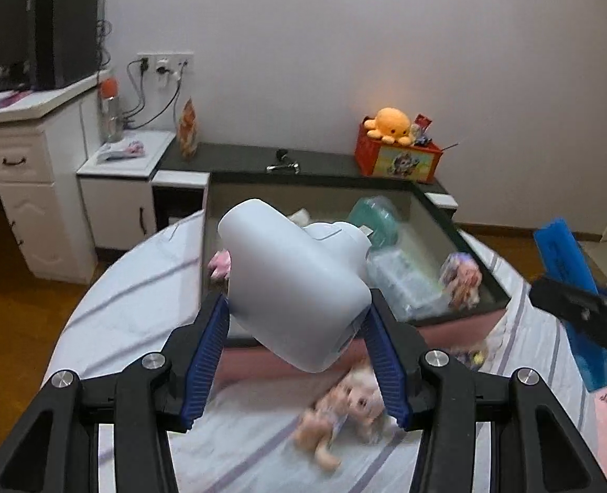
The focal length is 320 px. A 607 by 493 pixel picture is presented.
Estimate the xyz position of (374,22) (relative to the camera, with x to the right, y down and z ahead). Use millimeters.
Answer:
(303, -902, 1065)

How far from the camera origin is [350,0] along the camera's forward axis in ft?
3.268

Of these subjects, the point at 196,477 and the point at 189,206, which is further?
the point at 189,206

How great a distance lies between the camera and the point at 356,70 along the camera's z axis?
1.195 m

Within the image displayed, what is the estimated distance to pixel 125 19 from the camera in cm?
91.2

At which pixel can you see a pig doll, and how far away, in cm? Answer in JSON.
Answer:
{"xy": [345, 409], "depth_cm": 20.1}

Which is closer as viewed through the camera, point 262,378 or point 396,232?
point 262,378

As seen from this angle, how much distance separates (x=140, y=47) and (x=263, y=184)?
113.0 centimetres

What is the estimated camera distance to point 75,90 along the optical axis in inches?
31.76

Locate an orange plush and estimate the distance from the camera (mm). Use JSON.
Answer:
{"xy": [390, 124], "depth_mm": 1160}

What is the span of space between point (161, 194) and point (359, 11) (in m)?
1.059

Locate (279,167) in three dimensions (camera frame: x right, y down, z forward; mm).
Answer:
(-86, -284, 1145)

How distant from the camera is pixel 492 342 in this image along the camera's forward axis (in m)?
0.298

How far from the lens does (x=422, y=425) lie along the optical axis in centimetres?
6.7

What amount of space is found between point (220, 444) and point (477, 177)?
5.989 feet

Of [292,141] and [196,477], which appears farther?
[292,141]

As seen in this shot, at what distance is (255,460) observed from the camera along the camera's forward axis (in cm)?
18.9

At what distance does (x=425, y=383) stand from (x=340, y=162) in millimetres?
1346

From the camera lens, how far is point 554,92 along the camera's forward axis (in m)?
1.276

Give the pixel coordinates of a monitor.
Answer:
(0,35)
